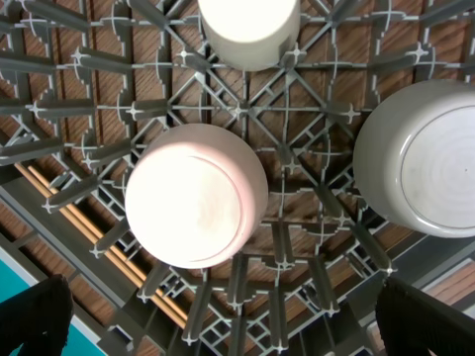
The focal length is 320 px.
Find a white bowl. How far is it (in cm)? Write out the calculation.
Position in the image: (448, 151)
Edges: (426, 233), (472, 86)
Size in pixels = sqrt((472 - 426)**2 + (233 - 86)**2) = 154 px
Real size ~ 10.0 cm
Depth = focal length * real size / size in pixels = 320 * 10.0 / 154 = 20.8 cm
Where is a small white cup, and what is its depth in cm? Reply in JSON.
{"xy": [250, 26], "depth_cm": 18.2}
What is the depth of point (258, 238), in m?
0.329
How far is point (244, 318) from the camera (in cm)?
34.8
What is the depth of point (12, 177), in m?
0.316
